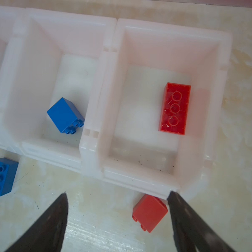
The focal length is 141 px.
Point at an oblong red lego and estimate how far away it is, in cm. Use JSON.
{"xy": [174, 108], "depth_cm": 19.3}
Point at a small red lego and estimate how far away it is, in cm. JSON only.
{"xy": [150, 212], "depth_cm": 19.3}
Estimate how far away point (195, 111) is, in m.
0.168
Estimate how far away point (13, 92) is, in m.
0.172
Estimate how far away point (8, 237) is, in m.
0.233
